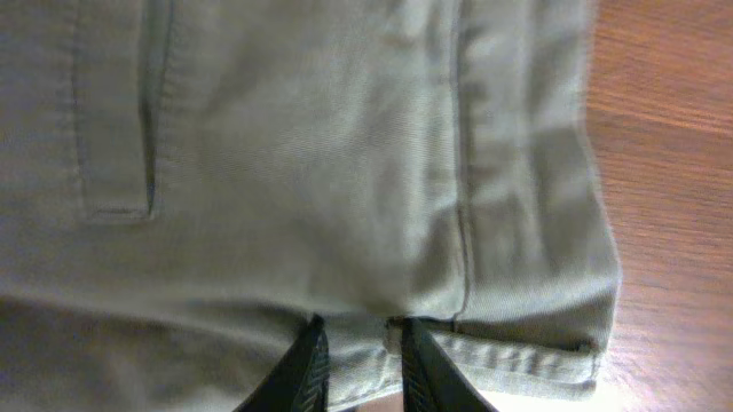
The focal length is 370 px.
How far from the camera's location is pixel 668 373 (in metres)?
0.169

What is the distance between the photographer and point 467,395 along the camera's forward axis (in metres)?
0.059

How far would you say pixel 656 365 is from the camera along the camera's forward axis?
167mm

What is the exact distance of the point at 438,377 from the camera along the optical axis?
64 mm
